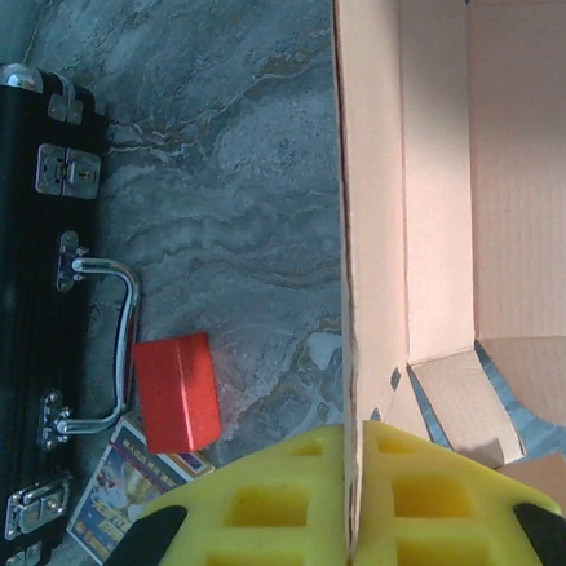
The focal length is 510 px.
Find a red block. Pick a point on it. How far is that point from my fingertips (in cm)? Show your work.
Where the fingertips would meet: at (346, 452), depth ~ 9.3 cm
Red block: at (173, 367), depth ~ 26.4 cm
Ahead = object depth - fingertip depth = 26.4 - 9.3 = 17.1 cm
Right of the fingertips ~ -8.8 cm
Down from the fingertips ~ 2.0 cm
Straight-line distance = sqrt(ahead**2 + right**2 + down**2) = sqrt(17.1**2 + (-8.8)**2 + 2.0**2) = 19.3 cm
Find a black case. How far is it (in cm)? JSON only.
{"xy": [4, 189], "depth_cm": 25.8}
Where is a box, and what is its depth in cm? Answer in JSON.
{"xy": [131, 477], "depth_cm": 28.8}
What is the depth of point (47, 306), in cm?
28.2
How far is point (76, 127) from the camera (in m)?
0.287
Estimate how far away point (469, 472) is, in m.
0.070
